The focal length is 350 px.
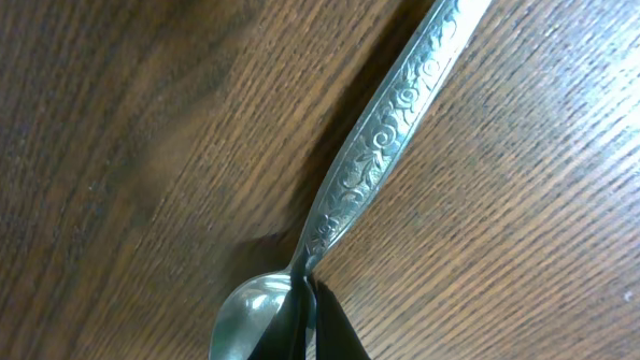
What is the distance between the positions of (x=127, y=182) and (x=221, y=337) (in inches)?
2.06

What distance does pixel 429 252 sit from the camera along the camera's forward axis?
0.09m

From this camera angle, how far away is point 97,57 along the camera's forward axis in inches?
3.09

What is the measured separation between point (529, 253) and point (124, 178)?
0.10 m

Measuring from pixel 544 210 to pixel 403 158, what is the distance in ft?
0.11

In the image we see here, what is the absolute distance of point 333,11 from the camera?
0.07m

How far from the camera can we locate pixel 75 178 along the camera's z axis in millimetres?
92

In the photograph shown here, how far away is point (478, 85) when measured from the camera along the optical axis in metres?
0.07

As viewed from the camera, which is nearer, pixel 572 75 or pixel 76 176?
pixel 572 75

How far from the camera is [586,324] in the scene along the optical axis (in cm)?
8.9

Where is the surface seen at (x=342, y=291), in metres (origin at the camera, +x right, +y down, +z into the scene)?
(0.006, 0.030, 0.094)

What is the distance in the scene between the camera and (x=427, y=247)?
86 mm

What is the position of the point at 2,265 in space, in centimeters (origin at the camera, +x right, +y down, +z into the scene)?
(-10.1, 2.8, 10.7)

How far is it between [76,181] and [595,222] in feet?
0.42

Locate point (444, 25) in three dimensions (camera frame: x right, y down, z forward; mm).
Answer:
(23, -29, 66)

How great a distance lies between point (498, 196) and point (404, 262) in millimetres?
27

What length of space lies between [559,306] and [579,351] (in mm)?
16

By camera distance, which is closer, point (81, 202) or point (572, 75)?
point (572, 75)

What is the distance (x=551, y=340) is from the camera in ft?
0.30

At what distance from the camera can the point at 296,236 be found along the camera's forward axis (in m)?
0.09
